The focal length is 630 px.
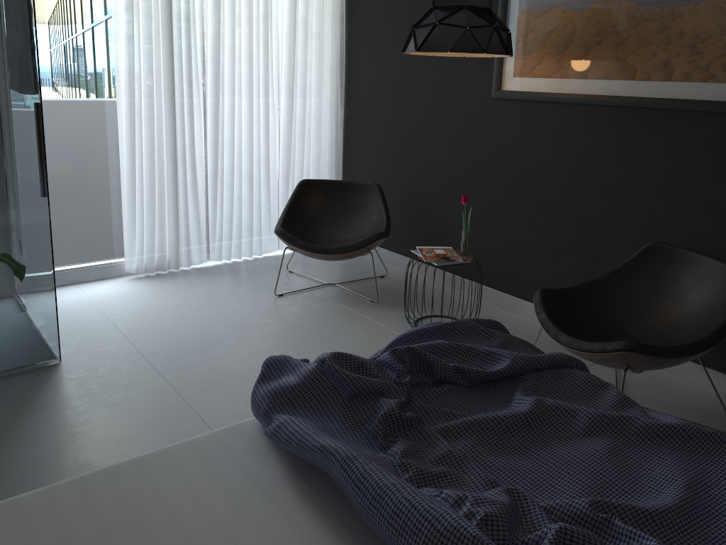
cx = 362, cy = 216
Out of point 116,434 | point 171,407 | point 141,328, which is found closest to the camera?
point 116,434

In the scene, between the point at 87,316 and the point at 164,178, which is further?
the point at 164,178

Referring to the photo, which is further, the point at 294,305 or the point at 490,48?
the point at 294,305

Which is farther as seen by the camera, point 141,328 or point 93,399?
point 141,328

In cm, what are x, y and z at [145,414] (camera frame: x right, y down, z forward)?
(-93, 84, 268)

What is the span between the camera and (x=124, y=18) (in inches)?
160

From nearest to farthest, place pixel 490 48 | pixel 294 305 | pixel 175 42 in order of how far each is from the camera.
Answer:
1. pixel 490 48
2. pixel 294 305
3. pixel 175 42

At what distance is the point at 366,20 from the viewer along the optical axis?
4.88 metres

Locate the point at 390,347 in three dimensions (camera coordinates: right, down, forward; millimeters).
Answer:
(89, 428, 2052)

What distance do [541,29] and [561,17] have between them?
142mm

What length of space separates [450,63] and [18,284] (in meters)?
2.89

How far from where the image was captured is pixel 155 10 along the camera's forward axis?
4164 mm

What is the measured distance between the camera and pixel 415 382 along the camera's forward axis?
1.86m

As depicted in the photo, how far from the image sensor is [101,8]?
4.07 metres

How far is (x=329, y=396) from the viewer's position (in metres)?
1.71

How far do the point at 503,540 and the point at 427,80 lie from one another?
11.7 ft

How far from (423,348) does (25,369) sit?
2.12 metres

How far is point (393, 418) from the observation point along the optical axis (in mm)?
1605

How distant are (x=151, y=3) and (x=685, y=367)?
12.5 ft

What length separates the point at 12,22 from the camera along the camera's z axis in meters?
2.71

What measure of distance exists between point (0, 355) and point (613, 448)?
8.86 ft

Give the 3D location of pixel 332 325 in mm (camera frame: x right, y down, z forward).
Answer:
(-182, 641, 3694)

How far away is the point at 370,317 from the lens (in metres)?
3.84
